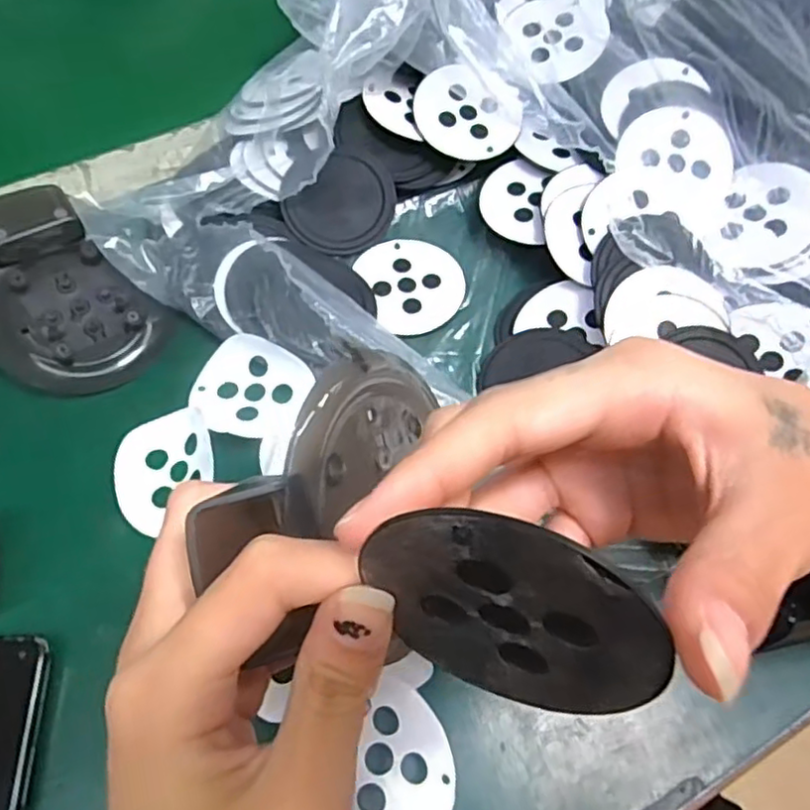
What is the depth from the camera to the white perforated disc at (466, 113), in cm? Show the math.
Opposite edges: (412, 113), (522, 113)
Real size parallel to the image plane ≈ 6.3 cm
Size in pixels = 522 - 412 = 110 px
Focal length ≈ 650 px
Distance from the camera = focal length · real size / size in pixels = 650 · 6.3 / 110 = 37.2 cm
